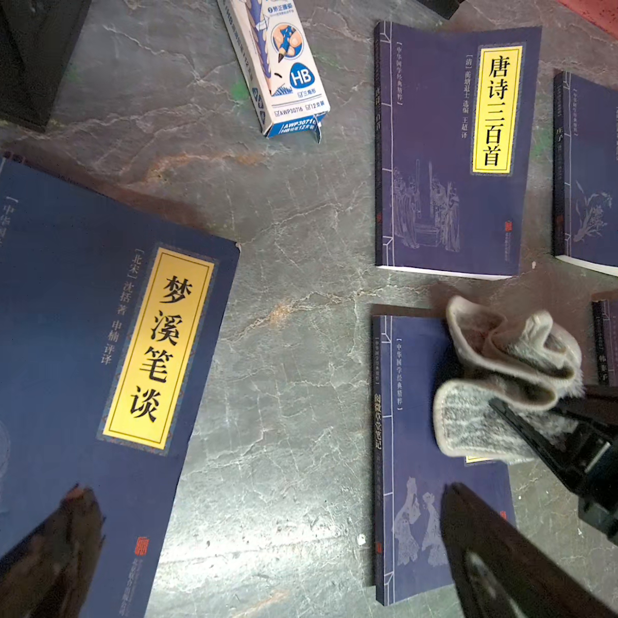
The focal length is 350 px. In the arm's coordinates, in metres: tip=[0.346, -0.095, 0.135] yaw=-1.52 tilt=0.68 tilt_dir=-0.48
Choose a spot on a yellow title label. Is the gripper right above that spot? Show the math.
Yellow title label: pixel (149, 384)
Going straight down, the gripper lands at: (194, 417)
Offset right in the image ≈ -0.028 m
Offset up in the image ≈ 0.022 m
Image right, in the arm's axes = (cos(yaw), sin(yaw)) = (cos(-1.52), sin(-1.52)) = (0.051, -0.999)
Image up, in the arm's axes = (-sin(yaw), cos(yaw)) = (0.999, 0.051)
Move = offset right × image right + offset up × image up = -0.028 × (0.051, -0.999) + 0.022 × (0.999, 0.051) = (0.021, 0.029) m
Target = tip + move = (0.346, -0.095) + (0.021, 0.029) = (0.367, -0.066) m
Length of the move = √(0.021² + 0.029²) = 0.036 m
Lined up (within 0.02 m)? 0.036 ≥ 0.02, so no
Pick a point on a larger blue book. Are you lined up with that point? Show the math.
Larger blue book: pixel (414, 355)
Going straight down, the gripper lands at: (194, 417)
Offset right in the image ≈ 0.164 m
Offset up in the image ≈ 0.033 m
Image right, in the arm's axes = (cos(yaw), sin(yaw)) = (cos(-1.52), sin(-1.52)) = (0.051, -0.999)
Image up, in the arm's axes = (-sin(yaw), cos(yaw)) = (0.999, 0.051)
Move = offset right × image right + offset up × image up = 0.164 × (0.051, -0.999) + 0.033 × (0.999, 0.051) = (0.041, -0.162) m
Target = tip + move = (0.346, -0.095) + (0.041, -0.162) = (0.387, -0.257) m
Length of the move = √(0.041² + (-0.162)²) = 0.167 m
Lined up (within 0.02 m)? 0.167 ≥ 0.02, so no
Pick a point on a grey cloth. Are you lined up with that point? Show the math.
Grey cloth: pixel (520, 357)
Going straight down, the gripper lands at: (194, 417)
Offset right in the image ≈ 0.221 m
Offset up in the image ≈ 0.032 m
Image right, in the arm's axes = (cos(yaw), sin(yaw)) = (cos(-1.52), sin(-1.52)) = (0.051, -0.999)
Image up, in the arm's axes = (-sin(yaw), cos(yaw)) = (0.999, 0.051)
Move = offset right × image right + offset up × image up = 0.221 × (0.051, -0.999) + 0.032 × (0.999, 0.051) = (0.043, -0.219) m
Target = tip + move = (0.346, -0.095) + (0.043, -0.219) = (0.389, -0.314) m
Length of the move = √(0.043² + (-0.219)²) = 0.223 m
Lined up (within 0.02 m)? 0.223 ≥ 0.02, so no
